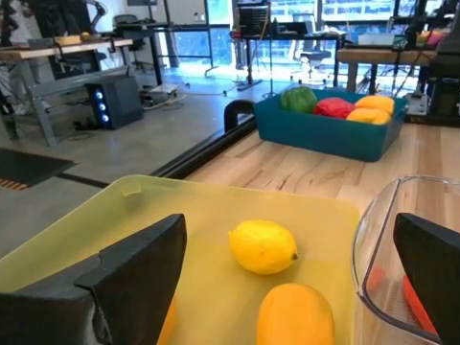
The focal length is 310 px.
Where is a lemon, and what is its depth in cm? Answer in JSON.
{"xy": [262, 241], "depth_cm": 27.5}
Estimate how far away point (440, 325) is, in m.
0.084
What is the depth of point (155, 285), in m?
0.083
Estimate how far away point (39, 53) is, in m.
2.676
